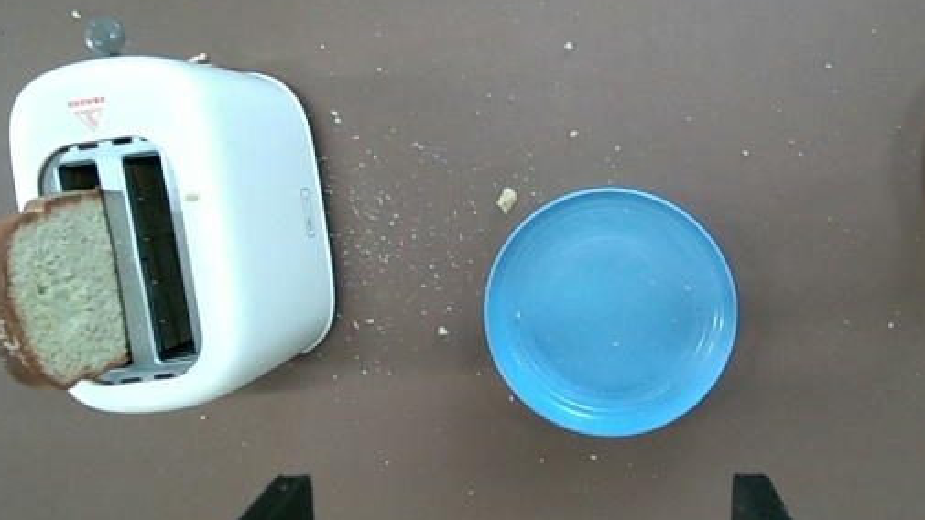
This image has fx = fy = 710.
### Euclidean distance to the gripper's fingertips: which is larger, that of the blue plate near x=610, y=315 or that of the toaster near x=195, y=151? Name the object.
The blue plate.

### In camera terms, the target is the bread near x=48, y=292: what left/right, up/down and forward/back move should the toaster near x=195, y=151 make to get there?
6.1cm to the left, 8.1cm down, 3.8cm back.

